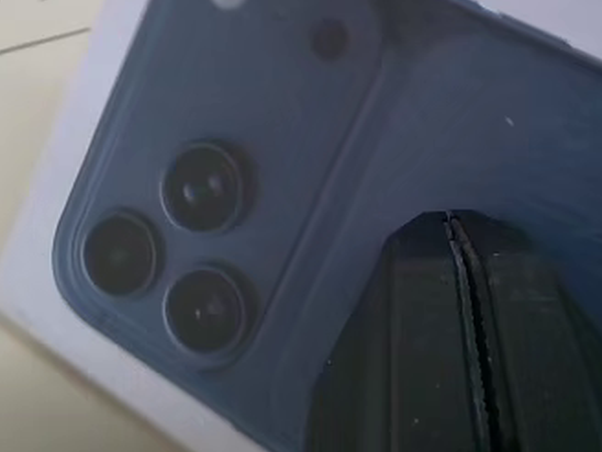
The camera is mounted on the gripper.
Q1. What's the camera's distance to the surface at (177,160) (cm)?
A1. 12.2 cm.

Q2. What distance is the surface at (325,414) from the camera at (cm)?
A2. 6.7 cm.

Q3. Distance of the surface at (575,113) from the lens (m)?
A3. 0.094 m.

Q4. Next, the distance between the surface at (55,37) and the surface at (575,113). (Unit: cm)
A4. 20.2 cm.

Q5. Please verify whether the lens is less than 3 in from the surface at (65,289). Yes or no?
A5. No.

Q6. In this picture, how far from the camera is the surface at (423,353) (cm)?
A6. 6.5 cm.

